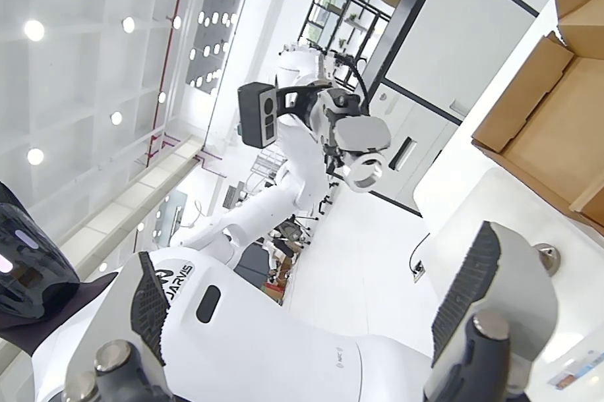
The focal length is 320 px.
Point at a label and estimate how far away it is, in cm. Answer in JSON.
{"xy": [575, 368], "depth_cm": 34.2}
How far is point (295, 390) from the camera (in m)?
0.441
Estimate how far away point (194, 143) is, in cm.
690.3
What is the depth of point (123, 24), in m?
5.029
